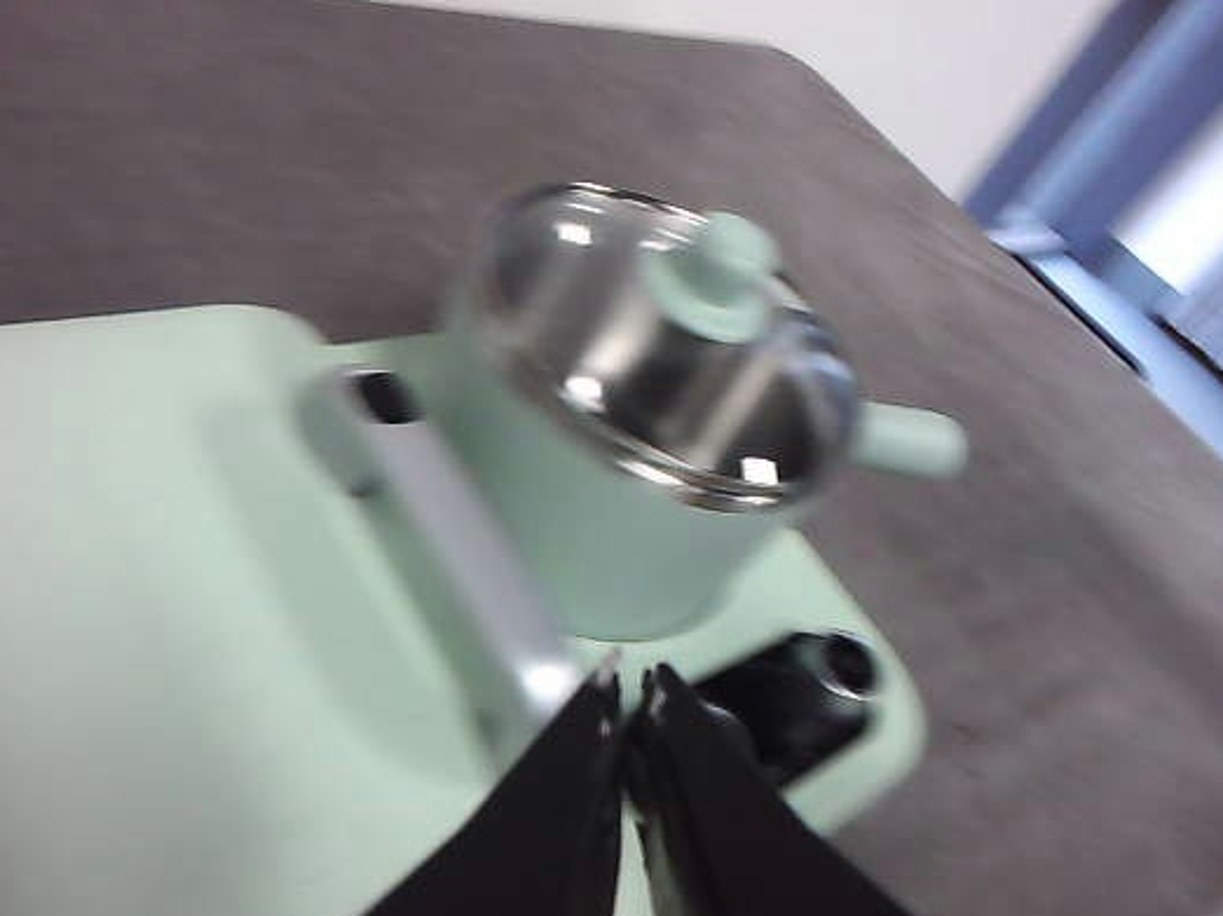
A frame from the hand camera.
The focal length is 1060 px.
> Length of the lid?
0.149 metres
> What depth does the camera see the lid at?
0.363 metres
